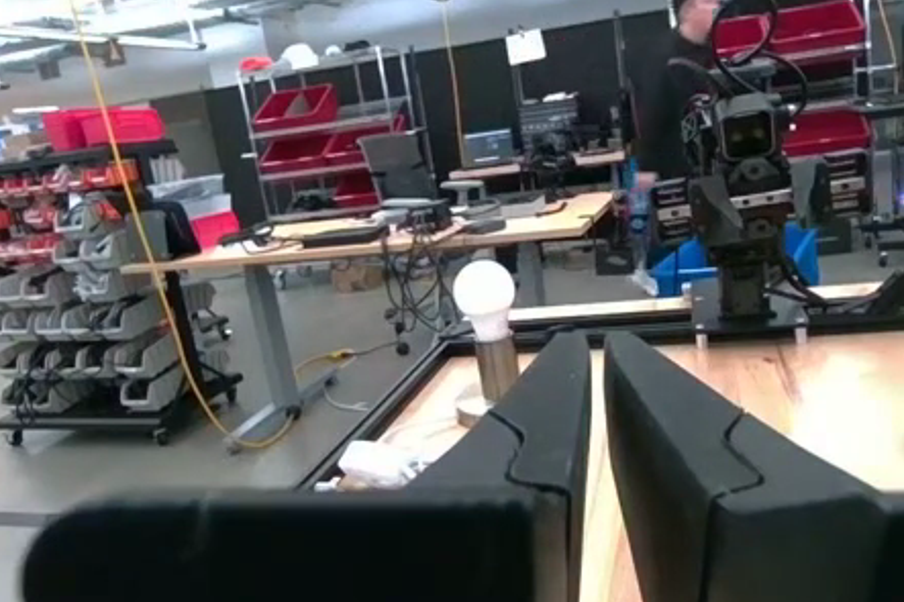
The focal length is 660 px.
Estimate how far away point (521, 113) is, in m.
4.892
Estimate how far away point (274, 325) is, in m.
2.854
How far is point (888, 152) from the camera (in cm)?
387.2
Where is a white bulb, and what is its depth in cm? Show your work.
Location: (484, 284)
Edge pixels: (469, 263), (506, 336)
Size in the image = √((506 − 469)² + (336 − 263)²) = 82 px
True size ≈ 7.8 cm
Distance = focal length × true size / size in the image = 660 × 7.8 / 82 = 62.8 cm
